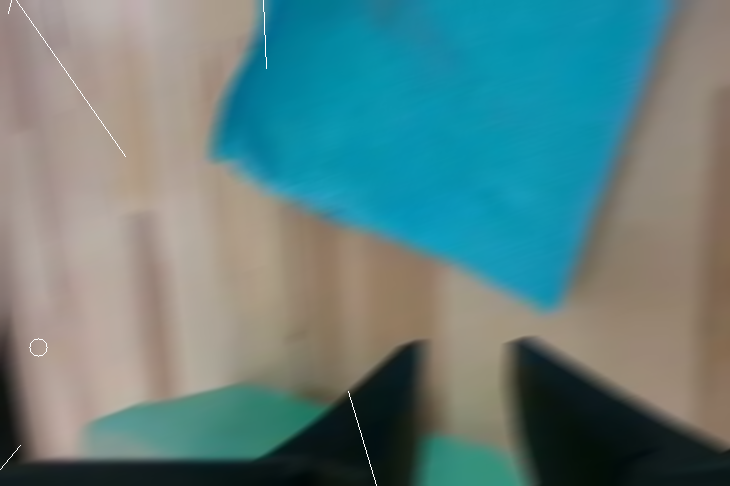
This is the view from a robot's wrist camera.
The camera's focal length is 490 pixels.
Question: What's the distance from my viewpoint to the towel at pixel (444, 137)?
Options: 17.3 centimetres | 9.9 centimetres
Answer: 17.3 centimetres

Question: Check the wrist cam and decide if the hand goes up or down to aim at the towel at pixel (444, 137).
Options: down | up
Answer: up

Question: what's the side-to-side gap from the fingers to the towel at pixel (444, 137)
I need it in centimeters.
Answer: left 0.1 centimetres

